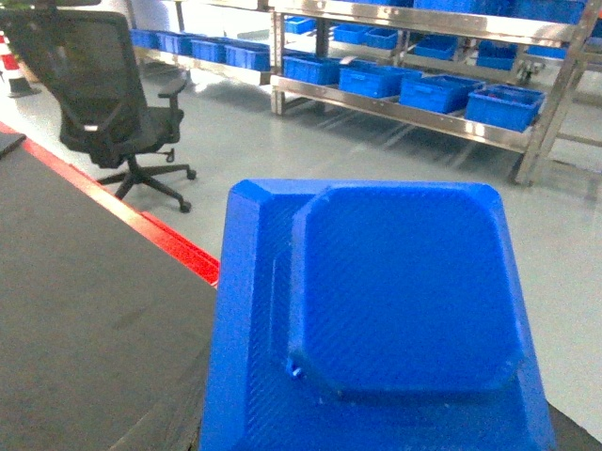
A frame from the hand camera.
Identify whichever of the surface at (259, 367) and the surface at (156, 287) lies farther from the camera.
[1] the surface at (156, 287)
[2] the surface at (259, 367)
1

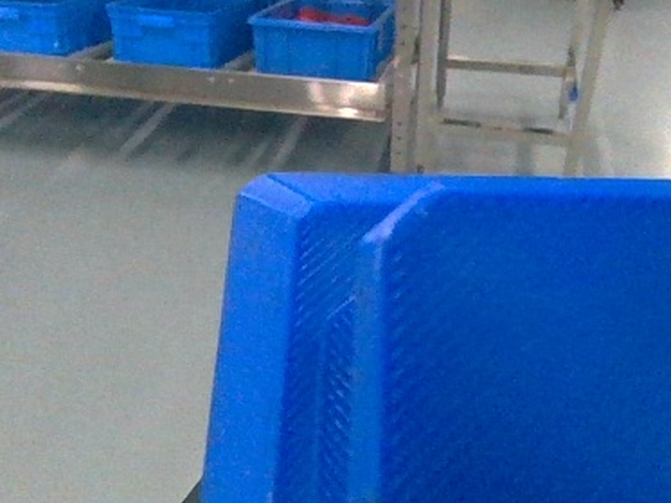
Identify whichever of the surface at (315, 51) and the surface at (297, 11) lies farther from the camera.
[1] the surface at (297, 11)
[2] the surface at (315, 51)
1

